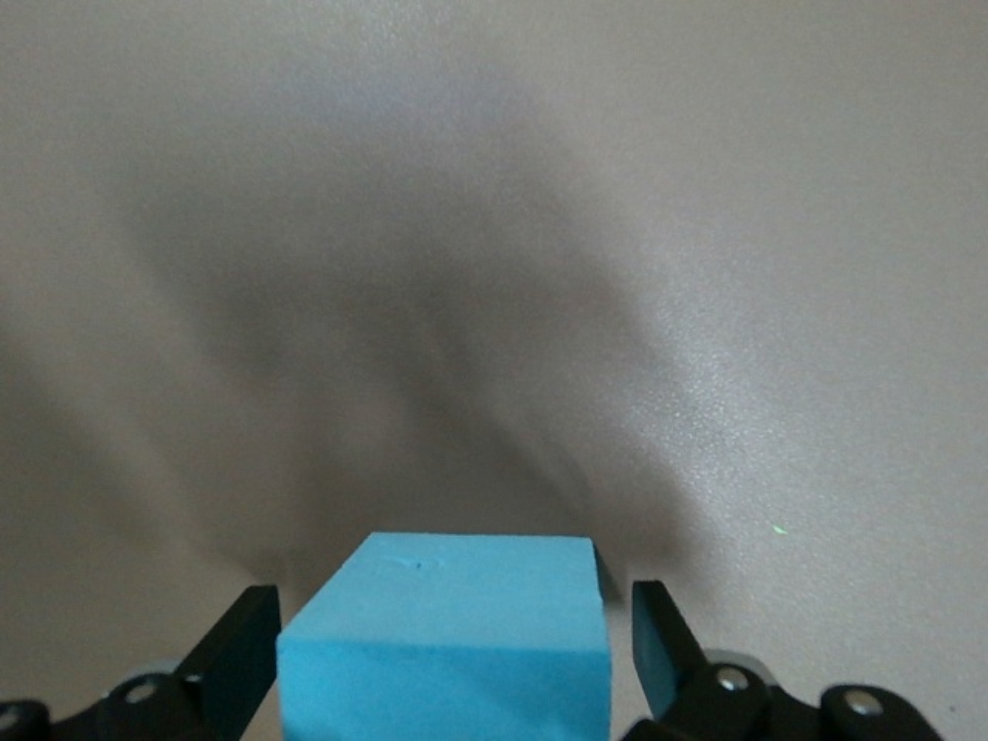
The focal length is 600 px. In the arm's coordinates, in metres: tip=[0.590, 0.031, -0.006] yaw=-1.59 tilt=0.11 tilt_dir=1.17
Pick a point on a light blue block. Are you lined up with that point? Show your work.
Light blue block: at (446, 625)
Where the gripper would land: (458, 590)
Gap right in the picture ≈ 0.008 m, ignoring height (the point only appears left of the landing spot because of the viewpoint)
Gap up in the picture ≈ 0.017 m, ignoring height (the point only appears below the landing spot because of the viewpoint)
Picture right, in the arm's axes = (cos(yaw), sin(yaw)) = (cos(-1.59), sin(-1.59)) = (-0.019, -1.000)
Picture up, in the arm's axes = (-sin(yaw), cos(yaw)) = (1.000, -0.019)
Move = gap right × picture right + gap up × picture up = 0.008 × (-0.019, -1.000) + 0.017 × (1.000, -0.019) = (0.017, -0.008) m
Goal = tip + move = (0.590, 0.031) + (0.017, -0.008) = (0.607, 0.023) m
Distance to move = √(0.017² + (-0.008)²) = 0.019 m
Lined up (within 0.02 m)? 0.019 < 0.02, so yes
